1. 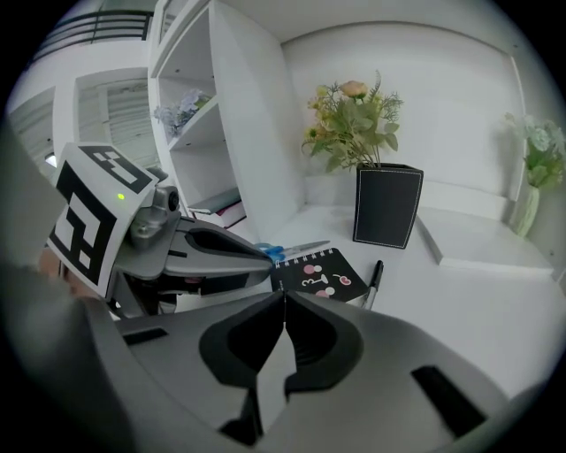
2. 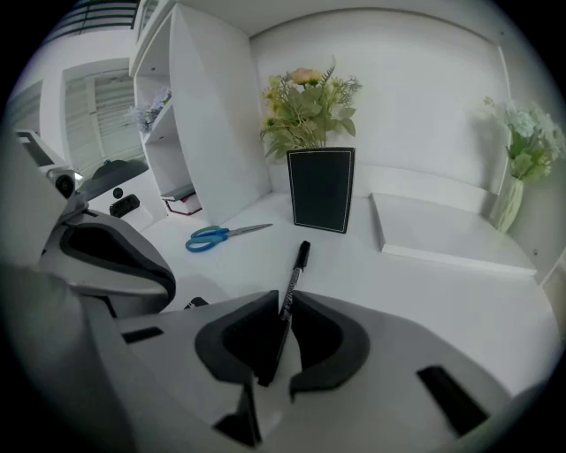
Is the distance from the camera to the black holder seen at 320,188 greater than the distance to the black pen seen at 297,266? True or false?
true
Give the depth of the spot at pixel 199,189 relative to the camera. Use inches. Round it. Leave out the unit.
9
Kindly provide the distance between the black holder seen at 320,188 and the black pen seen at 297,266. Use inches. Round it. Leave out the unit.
4
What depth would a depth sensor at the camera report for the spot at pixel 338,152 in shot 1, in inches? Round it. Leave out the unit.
8
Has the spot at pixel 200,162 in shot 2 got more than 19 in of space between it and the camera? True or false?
false
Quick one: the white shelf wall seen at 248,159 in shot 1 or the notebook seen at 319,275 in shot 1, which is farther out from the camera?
white shelf wall
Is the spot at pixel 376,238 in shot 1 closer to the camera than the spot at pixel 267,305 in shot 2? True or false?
false
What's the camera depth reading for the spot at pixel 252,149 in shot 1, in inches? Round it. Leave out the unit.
8
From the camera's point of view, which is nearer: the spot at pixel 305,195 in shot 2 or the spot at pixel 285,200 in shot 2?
spot at pixel 305,195 in shot 2
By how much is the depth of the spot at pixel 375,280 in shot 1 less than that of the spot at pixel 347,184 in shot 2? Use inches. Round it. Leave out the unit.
1
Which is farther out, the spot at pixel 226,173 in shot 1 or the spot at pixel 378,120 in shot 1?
spot at pixel 226,173 in shot 1
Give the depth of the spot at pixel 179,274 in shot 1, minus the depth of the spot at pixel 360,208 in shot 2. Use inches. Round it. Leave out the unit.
-7
